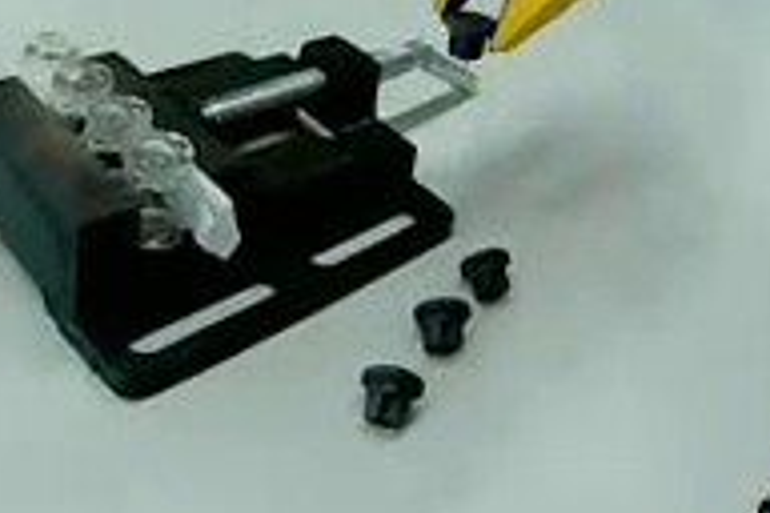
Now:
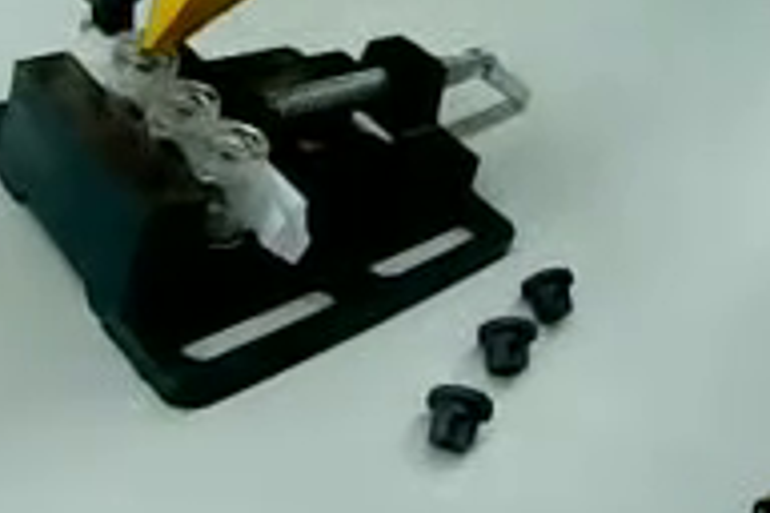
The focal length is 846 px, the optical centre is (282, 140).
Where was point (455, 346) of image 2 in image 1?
[395, 328]
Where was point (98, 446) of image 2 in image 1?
[53, 441]
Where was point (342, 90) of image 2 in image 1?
[280, 91]
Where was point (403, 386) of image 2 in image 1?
[343, 369]
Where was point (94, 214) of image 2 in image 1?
[40, 226]
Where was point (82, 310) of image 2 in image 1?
[39, 315]
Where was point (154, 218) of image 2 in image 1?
[92, 225]
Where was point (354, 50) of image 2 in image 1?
[294, 51]
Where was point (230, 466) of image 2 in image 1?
[181, 455]
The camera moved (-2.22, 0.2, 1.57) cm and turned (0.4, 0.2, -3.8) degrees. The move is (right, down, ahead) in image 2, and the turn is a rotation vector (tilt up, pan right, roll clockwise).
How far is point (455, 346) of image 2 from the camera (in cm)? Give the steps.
In image 1: (395, 328)
Lens distortion: too large to triangulate
Estimated depth ≈ 25.3 cm
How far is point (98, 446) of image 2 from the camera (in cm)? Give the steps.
In image 1: (53, 441)
Lens distortion: too large to triangulate
Estimated depth ≈ 19.5 cm
